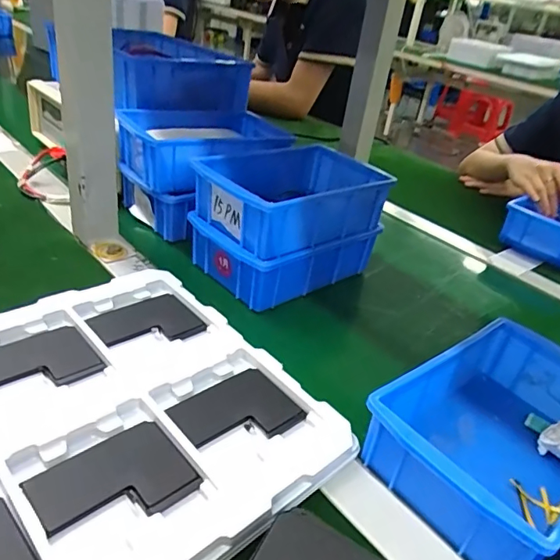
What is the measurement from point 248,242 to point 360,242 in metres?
0.149

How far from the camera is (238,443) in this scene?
358mm

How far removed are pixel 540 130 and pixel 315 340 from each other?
2.322 feet

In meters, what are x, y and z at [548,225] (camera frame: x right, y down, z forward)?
(0.383, -0.077, 0.704)

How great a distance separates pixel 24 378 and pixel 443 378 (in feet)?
1.089

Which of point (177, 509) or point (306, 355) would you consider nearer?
point (177, 509)

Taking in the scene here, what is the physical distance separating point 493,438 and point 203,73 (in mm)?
585

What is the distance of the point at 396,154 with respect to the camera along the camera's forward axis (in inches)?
41.43

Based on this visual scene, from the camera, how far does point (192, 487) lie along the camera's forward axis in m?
0.321

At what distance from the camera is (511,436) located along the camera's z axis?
41.4 cm

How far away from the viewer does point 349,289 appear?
0.603 metres

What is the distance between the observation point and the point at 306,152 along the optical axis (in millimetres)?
626

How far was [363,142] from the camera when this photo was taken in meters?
0.819

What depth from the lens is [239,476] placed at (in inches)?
12.96

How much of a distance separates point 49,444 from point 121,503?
0.064 m

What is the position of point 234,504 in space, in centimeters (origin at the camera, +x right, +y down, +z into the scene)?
(-2.9, 14.1, 31.0)

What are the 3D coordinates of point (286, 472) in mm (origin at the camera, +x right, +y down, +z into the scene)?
(5, 131, 336)

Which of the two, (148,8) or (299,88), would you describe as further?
(148,8)

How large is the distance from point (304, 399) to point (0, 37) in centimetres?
200.1

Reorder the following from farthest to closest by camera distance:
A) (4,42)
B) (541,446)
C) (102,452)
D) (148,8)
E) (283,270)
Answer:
(4,42), (148,8), (283,270), (541,446), (102,452)

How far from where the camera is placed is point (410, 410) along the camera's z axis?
376 mm

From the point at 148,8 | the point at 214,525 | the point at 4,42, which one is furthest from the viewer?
the point at 4,42

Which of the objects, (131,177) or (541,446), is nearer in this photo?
(541,446)
